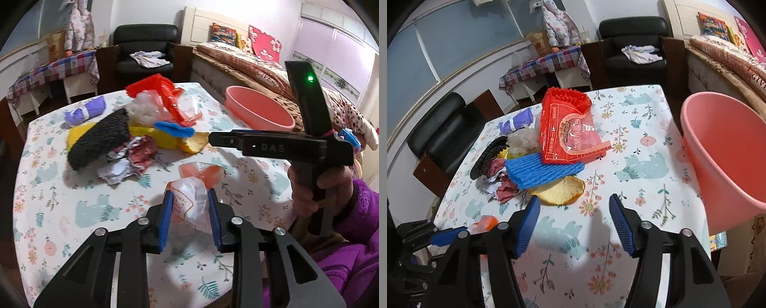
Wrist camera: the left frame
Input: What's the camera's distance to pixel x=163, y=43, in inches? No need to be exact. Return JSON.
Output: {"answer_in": 52}
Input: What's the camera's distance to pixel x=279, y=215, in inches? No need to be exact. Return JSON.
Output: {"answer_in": 7}
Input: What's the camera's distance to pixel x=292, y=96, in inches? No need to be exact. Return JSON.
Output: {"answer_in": 21}
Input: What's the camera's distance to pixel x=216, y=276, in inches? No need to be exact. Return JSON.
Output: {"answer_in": 4}
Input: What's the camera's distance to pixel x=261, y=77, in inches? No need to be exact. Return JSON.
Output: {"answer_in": 24}
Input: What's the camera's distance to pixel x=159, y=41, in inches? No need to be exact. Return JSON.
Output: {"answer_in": 51}
